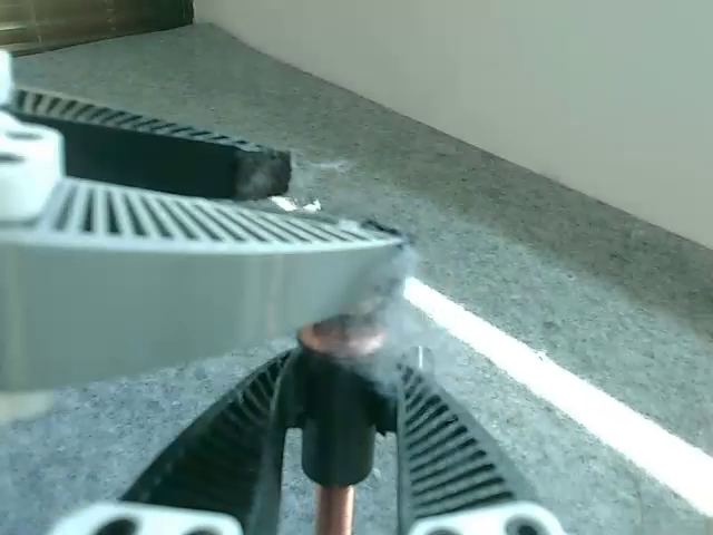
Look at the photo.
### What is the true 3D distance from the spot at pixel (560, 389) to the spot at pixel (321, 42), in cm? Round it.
The distance is about 46 cm.

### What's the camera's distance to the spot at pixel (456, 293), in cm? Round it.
The depth is 34 cm.

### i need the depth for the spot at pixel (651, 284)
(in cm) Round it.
Roughly 37 cm from the viewpoint.

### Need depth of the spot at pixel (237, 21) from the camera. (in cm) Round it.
The camera is 65 cm from the spot at pixel (237, 21).

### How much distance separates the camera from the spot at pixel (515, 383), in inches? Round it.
Depth: 11 in.

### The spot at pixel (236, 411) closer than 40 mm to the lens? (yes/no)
no

